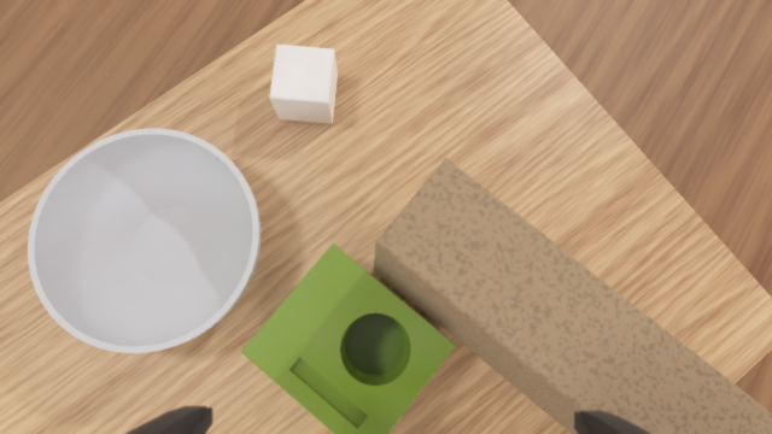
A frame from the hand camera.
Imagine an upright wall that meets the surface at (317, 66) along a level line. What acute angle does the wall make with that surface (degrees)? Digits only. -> 90
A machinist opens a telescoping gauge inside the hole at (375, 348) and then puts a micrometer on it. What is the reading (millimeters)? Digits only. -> 34
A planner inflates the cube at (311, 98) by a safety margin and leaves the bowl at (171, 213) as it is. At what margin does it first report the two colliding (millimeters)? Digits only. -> 41
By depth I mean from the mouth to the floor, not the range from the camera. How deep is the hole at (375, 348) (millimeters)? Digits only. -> 42
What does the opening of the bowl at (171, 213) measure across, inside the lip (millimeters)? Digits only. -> 110
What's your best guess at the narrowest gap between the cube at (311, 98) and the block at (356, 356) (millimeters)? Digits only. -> 82
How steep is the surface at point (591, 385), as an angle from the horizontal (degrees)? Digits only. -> 0
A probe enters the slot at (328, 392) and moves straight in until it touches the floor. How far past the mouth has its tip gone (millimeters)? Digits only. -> 3
